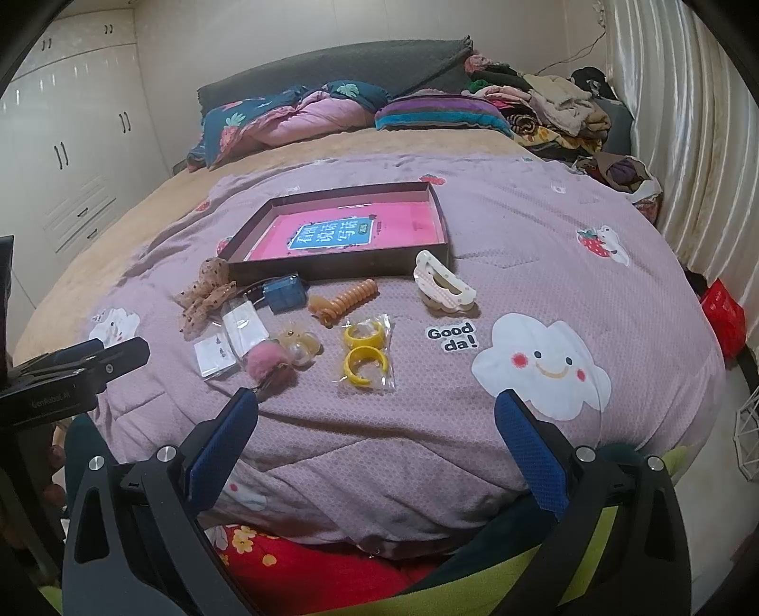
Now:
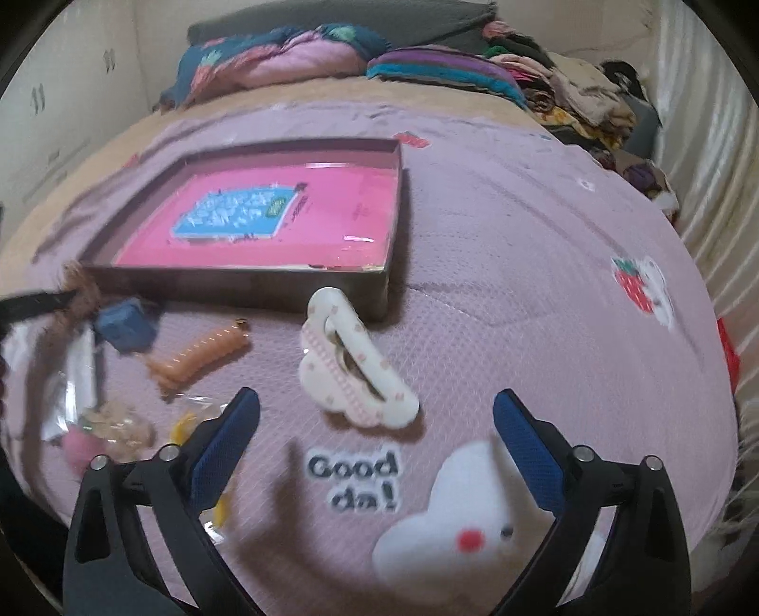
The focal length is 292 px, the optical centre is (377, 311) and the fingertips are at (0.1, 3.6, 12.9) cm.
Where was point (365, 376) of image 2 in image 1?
[449, 284]
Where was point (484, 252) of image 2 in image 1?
[493, 236]
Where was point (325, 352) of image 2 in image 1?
[428, 278]
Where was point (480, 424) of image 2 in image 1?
[507, 307]
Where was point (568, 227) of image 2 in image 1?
[545, 218]
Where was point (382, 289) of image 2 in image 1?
[446, 255]
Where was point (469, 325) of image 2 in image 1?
[491, 269]
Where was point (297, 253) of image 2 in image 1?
[393, 245]
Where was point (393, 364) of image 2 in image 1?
[460, 280]
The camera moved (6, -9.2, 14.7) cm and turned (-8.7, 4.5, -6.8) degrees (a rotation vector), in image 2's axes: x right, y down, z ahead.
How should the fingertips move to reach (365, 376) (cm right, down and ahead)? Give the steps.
Match in image 1: (449, 284)
Lens distortion: small
With the camera's turn undone = (449, 284) rotated by (8.7, -4.5, 6.8) degrees = (432, 247)
Parallax in y = 247 - 376 = -129 px
Pixels from centre = 247 - 311 = -64 px
Depth = (focal length * move down - pixels from centre * move ahead) / parallax = (292 * (-9.2) - (-64) * 14.7) / (-129) = (-2686.4 - (-940.8)) / (-129) = -1745.6 / (-129) = 13.5 cm
Right of the camera = (x - centre x) * depth / focal length = (365 - 377) * 13.5 / 292 = -0.6 cm
Down from the camera = (y - centre y) * depth / focal length = (376 - 311) * 13.5 / 292 = 3.0 cm
Offset = (right, down, depth) - fingertips = (-0.6, 3.0, 13.5) - (0.1, 3.6, 12.9) = (-0.7, -0.6, 0.6) cm
Would closing now pinch that exact spot? maybe
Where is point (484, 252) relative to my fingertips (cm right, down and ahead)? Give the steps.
Match in image 1: (493, 236)
Lens distortion: small
With the camera's turn undone = (493, 236) rotated by (8.7, -4.5, 6.8) degrees = (483, 203)
Parallax in y = 203 - 252 = -49 px
Pixels from centre = 203 - 311 = -108 px
Depth = (focal length * move down - pixels from centre * move ahead) / parallax = (292 * (-9.2) - (-108) * 14.7) / (-49) = (-2686.4 - (-1587.6)) / (-49) = -1098.8 / (-49) = 22.4 cm
Right of the camera ~ 8.8 cm
Down from the camera ~ -4.9 cm
Offset = (right, down, depth) - fingertips = (8.8, -4.9, 22.4) - (0.1, 3.6, 12.9) = (8.7, -8.5, 9.5) cm
Would closing now pinch that exact spot? no
